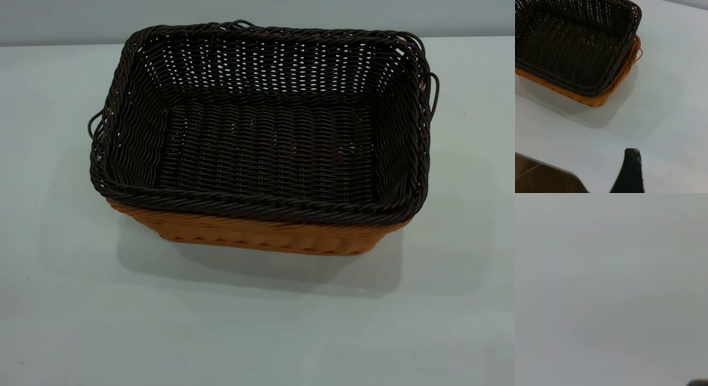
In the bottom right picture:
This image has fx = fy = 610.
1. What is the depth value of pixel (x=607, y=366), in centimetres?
Maybe 49.7 centimetres.
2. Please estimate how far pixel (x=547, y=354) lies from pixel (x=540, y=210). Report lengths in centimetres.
Around 14.2 centimetres.
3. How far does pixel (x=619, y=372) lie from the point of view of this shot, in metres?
I'd say 0.493 metres.
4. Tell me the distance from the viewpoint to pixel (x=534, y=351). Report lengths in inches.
The depth is 20.0 inches.
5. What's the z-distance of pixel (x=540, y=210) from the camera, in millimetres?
570 millimetres or so.
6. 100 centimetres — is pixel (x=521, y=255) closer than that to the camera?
Yep.
